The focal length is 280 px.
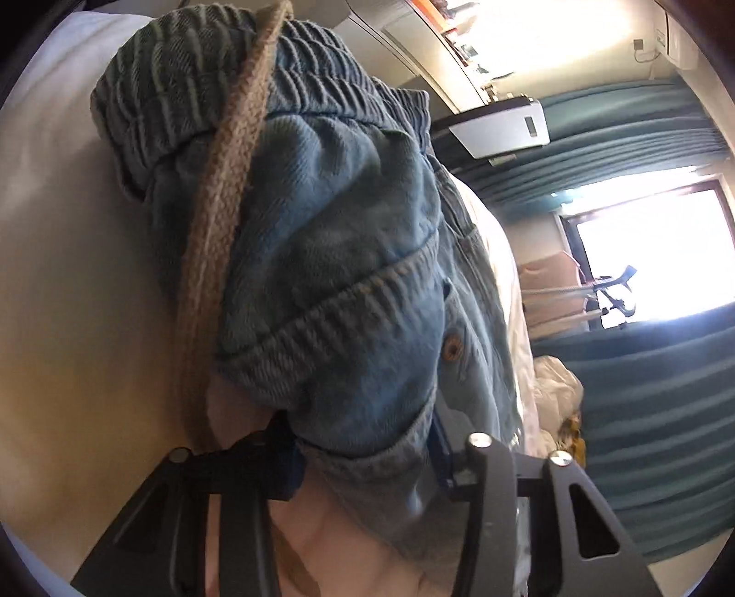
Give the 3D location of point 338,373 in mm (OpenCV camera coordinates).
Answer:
(-7, 15, 67)

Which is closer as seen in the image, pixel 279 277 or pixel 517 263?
pixel 279 277

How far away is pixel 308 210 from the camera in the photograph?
2.56 inches

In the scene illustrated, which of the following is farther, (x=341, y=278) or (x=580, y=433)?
(x=580, y=433)

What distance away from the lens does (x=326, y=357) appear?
0.067 m

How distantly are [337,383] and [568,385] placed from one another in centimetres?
120.6

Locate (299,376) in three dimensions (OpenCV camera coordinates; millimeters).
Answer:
(-17, 16, 68)

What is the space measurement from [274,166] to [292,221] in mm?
15

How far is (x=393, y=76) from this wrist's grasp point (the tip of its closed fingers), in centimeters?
100.3

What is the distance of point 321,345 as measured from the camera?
0.217ft

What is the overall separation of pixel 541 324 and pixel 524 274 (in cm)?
28.0

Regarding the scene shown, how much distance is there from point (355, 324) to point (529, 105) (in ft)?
3.211

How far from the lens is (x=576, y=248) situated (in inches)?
47.39

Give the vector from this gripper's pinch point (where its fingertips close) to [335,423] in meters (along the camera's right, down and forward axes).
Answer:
(-0.008, -0.006, -0.063)

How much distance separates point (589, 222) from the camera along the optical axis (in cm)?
121.1

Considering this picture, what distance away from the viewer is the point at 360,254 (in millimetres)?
65

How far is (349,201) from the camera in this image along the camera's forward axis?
69 millimetres

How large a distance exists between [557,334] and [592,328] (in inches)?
8.58

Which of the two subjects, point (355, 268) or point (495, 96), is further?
point (495, 96)

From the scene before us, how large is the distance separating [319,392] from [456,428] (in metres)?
0.044

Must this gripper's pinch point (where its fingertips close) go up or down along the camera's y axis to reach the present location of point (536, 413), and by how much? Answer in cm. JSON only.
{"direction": "down", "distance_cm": 16.4}

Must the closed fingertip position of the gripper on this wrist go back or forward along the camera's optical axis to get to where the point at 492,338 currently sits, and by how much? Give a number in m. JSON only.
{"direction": "forward", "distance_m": 0.030}

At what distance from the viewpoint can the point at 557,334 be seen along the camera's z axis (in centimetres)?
114.3

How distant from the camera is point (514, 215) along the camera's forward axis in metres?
1.334

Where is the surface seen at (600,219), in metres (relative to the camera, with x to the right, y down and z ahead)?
(1.373, -0.547, 1.163)

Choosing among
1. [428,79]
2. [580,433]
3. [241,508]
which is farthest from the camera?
[580,433]

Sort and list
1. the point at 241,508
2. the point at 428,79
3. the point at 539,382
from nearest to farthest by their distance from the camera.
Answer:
the point at 241,508
the point at 428,79
the point at 539,382
